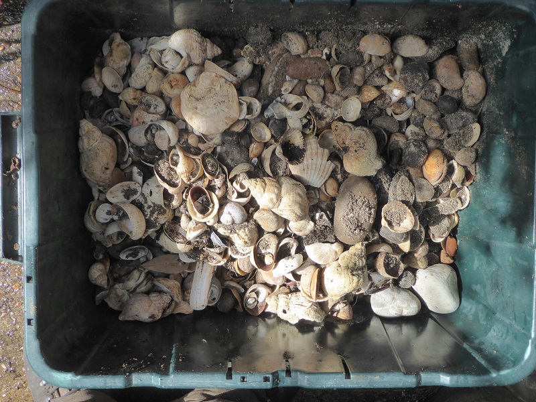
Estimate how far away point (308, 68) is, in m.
0.850
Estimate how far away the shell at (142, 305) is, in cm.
96.0
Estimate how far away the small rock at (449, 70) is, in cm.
86.8
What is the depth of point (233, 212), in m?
0.838
